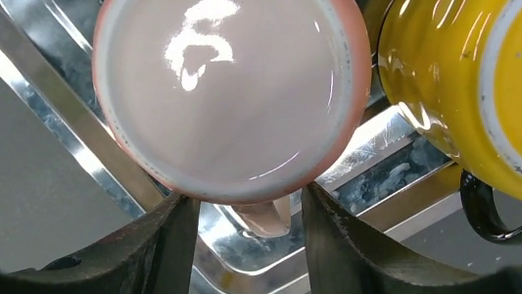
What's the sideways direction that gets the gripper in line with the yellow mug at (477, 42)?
right
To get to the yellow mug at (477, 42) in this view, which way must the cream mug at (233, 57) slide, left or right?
right
